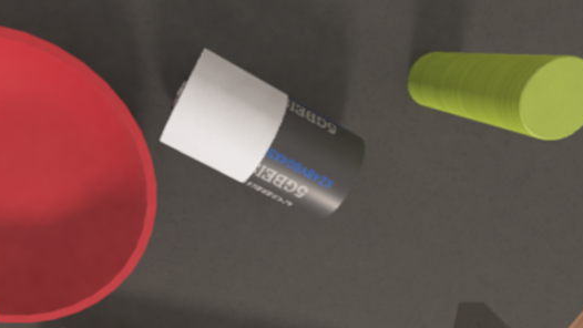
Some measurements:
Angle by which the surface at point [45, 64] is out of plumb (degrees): 38
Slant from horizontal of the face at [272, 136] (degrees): 14
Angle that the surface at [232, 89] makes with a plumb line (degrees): 51
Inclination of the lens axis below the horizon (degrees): 73
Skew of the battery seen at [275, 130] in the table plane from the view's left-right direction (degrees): 30
